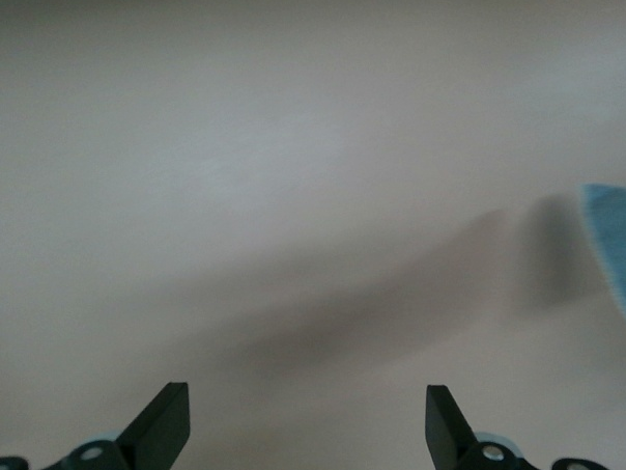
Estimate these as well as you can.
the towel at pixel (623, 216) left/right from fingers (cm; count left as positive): -31.8
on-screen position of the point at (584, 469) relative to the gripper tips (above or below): below
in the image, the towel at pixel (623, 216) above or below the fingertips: above
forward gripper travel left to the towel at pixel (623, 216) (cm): 26.8
